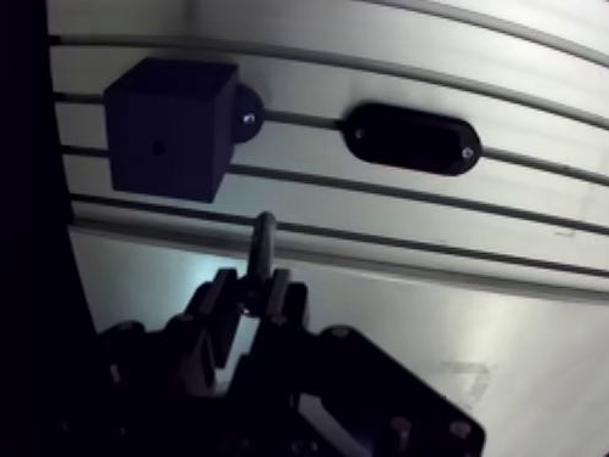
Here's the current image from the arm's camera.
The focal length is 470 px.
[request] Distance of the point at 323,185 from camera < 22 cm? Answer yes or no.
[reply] no
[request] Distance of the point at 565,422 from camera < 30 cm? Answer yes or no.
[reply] no
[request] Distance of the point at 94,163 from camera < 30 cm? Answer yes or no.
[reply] no
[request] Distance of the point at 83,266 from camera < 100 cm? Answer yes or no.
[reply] yes
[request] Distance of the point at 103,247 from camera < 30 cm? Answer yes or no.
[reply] no
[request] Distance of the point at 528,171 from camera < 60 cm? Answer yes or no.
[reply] yes
